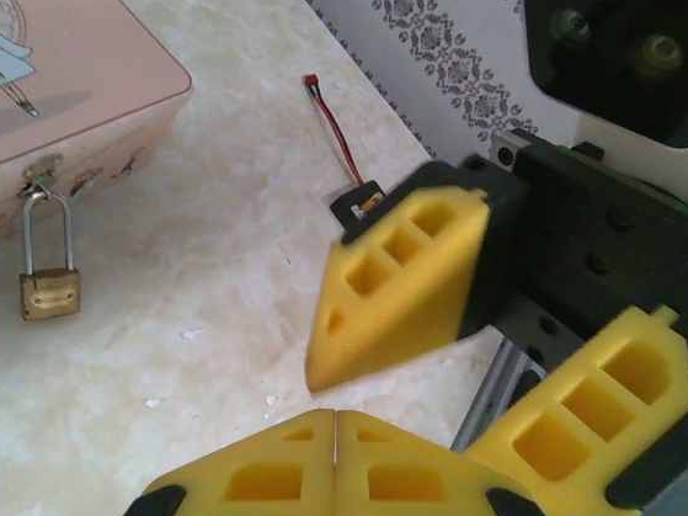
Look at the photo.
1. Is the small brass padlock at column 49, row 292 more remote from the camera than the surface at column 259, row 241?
no
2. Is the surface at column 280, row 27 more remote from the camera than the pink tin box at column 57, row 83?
yes
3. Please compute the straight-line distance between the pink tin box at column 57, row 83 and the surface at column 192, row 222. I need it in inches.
5.5 in
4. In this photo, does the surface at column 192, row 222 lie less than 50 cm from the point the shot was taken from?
yes
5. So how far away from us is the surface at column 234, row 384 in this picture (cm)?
33.0 cm
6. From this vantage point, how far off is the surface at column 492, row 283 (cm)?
15.3 cm
